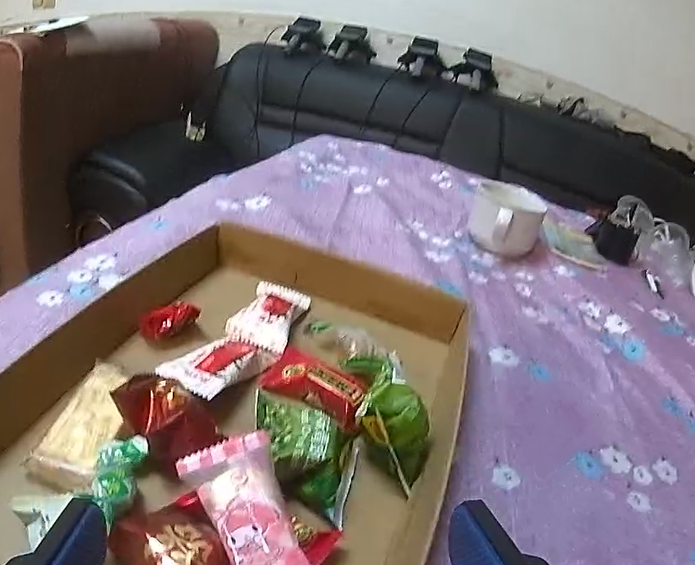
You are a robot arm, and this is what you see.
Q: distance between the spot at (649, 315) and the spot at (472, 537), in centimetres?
Estimated: 54 cm.
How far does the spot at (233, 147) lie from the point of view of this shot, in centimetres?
It's about 165 cm away.
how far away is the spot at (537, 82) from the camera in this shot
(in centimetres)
It's roughly 163 cm from the lens.
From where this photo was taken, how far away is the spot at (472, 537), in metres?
It's 0.10 m away.
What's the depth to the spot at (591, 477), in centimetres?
It's 28 cm away.
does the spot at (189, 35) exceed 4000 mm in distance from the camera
No.
